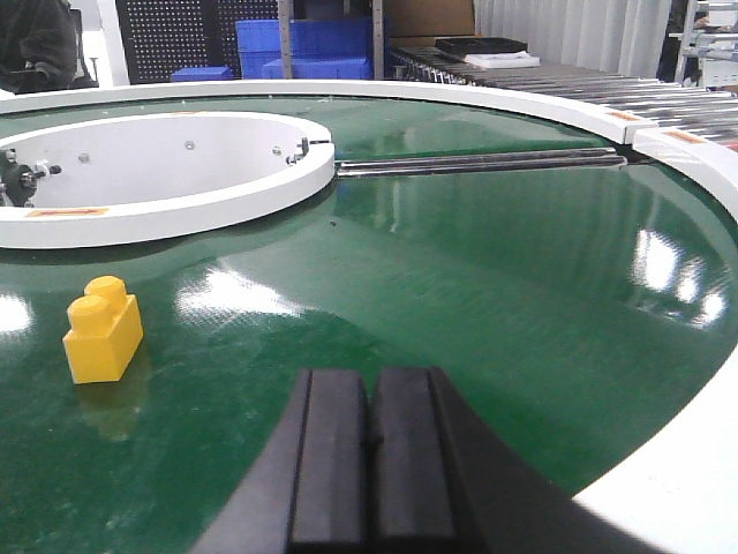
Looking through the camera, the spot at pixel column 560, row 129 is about 1.129 m away.
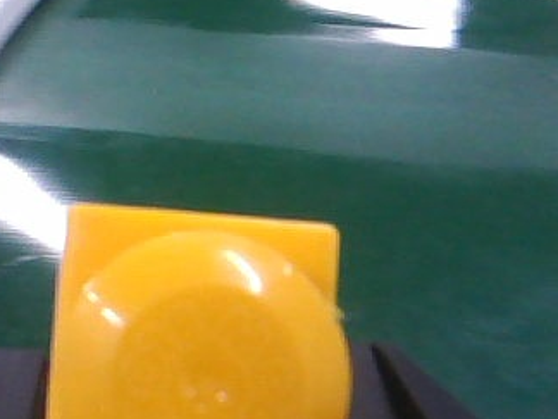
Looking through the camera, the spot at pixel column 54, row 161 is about 0.599 m away.
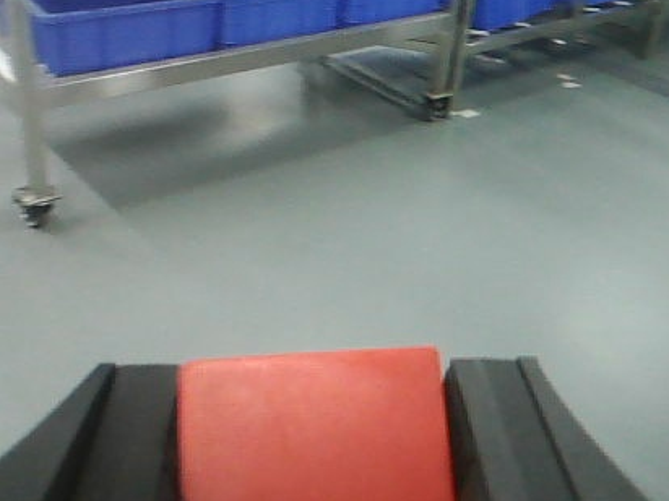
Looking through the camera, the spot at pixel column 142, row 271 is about 1.882 m away.
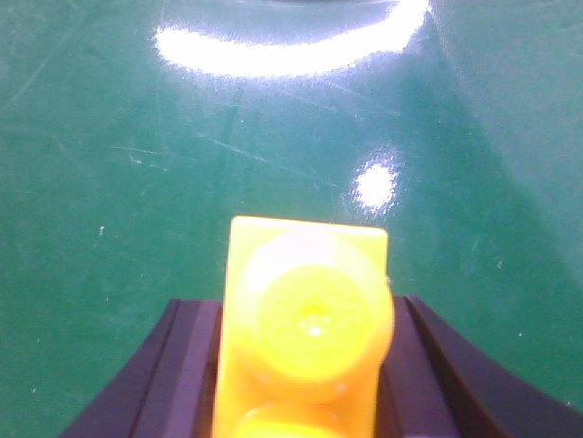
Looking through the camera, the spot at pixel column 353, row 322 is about 0.083 m away.
